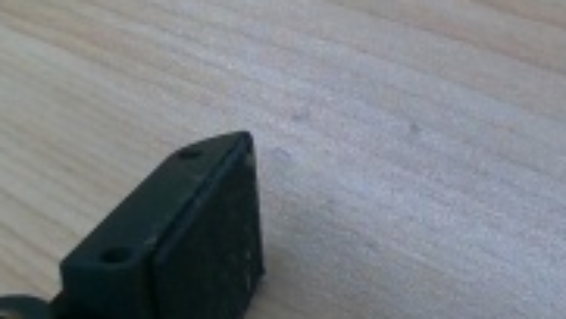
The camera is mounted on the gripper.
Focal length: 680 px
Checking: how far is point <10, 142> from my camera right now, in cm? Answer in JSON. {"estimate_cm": 12.8}
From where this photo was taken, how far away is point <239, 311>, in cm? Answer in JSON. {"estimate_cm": 8.8}
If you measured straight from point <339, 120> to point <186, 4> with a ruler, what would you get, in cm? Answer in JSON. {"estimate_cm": 4.0}
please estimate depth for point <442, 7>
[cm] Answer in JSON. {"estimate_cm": 12.5}
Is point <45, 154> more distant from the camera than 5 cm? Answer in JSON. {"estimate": true}
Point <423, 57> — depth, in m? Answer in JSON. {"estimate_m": 0.120}
